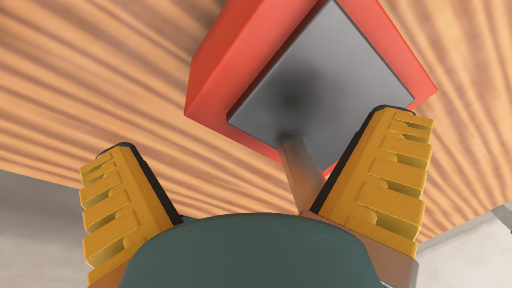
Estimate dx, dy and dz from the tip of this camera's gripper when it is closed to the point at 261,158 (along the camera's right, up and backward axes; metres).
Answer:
(0.009, -0.017, -0.180)

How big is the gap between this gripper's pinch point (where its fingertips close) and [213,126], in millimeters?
37

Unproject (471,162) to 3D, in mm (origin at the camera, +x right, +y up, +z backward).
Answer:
(368, -32, -385)

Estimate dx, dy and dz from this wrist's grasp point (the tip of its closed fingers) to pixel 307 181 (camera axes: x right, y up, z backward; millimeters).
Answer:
(28, -17, 5)

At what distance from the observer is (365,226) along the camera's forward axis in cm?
5.7

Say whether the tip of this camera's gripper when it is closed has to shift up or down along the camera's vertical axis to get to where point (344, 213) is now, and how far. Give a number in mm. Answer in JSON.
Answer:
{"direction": "down", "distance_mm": 17}

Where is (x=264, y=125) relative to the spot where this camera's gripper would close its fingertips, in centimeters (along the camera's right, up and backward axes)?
(0.7, 1.3, -1.7)

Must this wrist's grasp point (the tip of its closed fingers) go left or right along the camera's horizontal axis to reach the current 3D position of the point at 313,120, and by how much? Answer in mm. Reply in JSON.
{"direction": "right", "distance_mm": 37}

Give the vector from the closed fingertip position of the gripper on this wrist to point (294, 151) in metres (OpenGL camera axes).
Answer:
(0.024, -0.002, -0.011)

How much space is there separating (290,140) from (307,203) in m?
0.043

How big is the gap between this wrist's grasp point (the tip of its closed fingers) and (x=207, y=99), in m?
0.039

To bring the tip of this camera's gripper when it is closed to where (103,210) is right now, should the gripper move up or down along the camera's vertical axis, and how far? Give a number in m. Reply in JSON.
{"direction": "down", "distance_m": 0.020}

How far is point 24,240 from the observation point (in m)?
1.561

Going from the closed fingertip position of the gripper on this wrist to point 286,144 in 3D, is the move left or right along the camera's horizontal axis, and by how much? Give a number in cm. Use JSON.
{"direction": "right", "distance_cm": 2.1}

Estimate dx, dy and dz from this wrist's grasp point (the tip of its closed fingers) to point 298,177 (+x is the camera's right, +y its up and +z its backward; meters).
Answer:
(0.024, -0.015, 0.001)

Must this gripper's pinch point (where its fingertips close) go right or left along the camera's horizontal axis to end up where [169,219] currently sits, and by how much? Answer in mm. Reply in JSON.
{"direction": "left", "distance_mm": 26}

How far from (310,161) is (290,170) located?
1.2 cm

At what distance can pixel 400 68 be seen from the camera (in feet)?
0.445

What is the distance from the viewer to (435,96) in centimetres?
27.4

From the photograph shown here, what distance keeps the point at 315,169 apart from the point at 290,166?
0.014m
